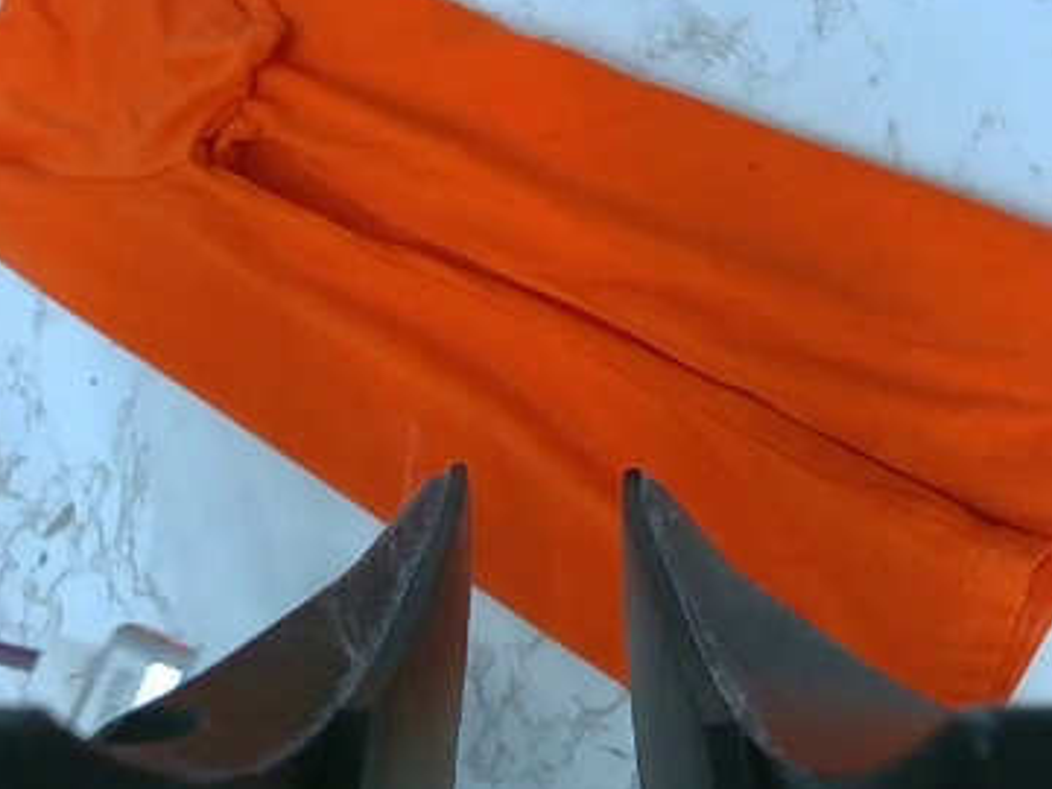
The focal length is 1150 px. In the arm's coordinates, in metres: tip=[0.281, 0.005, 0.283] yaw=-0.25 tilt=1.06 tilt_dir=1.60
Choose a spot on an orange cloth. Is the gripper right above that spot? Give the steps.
Orange cloth: at (407, 235)
Going straight down, the gripper lands at: (886, 490)
Gap right in the picture ≈ -0.191 m
Gap up in the picture ≈ 0.107 m
Picture right, in the arm's axes = (cos(yaw), sin(yaw)) = (cos(-0.25), sin(-0.25)) = (0.969, -0.247)
Picture up, in the arm's axes = (-sin(yaw), cos(yaw)) = (0.247, 0.969)
Move = gap right × picture right + gap up × picture up = -0.191 × (0.969, -0.247) + 0.107 × (0.247, 0.969) = (-0.159, 0.151) m
New position = tip + move = (0.281, 0.005) + (-0.159, 0.151) = (0.122, 0.156) m
Distance to move = √((-0.159)² + 0.151²) = 0.219 m
Lined up (within 0.02 m)? 0.219 ≥ 0.02, so no
